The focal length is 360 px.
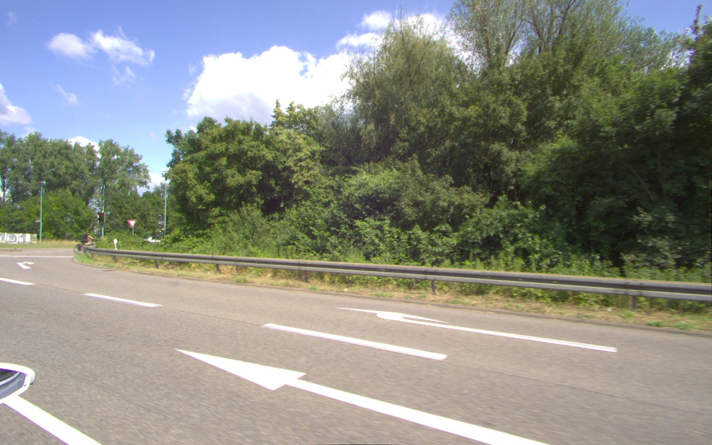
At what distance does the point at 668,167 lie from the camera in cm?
949

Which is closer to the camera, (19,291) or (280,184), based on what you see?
(19,291)

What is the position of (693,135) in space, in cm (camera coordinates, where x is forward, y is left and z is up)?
(1004, -930, 249)

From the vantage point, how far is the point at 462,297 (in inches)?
338

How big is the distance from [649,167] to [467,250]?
521 centimetres

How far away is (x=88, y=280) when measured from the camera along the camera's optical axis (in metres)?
11.6

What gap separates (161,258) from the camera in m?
14.9

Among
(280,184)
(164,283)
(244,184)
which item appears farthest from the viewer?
(280,184)

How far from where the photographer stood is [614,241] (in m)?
10.4

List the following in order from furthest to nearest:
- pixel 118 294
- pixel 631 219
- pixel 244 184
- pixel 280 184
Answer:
1. pixel 280 184
2. pixel 244 184
3. pixel 631 219
4. pixel 118 294

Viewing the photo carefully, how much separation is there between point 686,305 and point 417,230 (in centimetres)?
721

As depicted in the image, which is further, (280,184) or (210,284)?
(280,184)

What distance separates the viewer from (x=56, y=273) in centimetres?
1341

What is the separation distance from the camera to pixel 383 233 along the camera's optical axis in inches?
552

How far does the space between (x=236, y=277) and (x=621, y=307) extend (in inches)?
413

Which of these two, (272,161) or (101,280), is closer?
(101,280)

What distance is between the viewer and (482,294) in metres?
9.12

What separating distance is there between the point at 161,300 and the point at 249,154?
1813 cm

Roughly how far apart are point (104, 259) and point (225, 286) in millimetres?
12060

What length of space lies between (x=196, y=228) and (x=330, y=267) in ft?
68.2

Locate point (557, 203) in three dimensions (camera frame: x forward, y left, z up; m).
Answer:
(10.92, -6.02, 0.75)

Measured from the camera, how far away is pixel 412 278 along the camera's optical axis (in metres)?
9.15

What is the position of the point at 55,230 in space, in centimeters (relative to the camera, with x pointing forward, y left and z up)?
(7736, 6398, -35)
